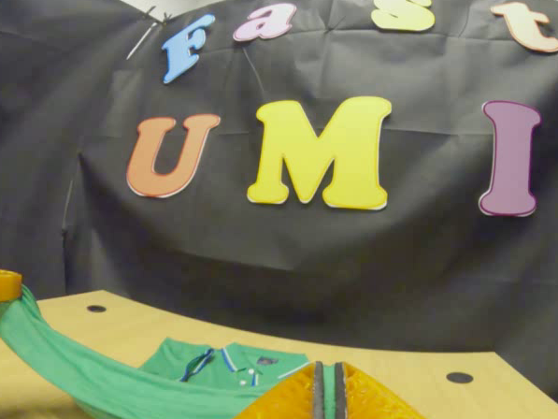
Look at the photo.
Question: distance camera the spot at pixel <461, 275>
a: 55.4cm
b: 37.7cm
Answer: a

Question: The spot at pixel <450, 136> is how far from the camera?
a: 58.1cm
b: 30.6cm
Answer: a

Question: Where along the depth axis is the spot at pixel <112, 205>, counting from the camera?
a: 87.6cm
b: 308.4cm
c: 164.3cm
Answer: a

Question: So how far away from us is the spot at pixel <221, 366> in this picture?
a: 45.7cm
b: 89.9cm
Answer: a

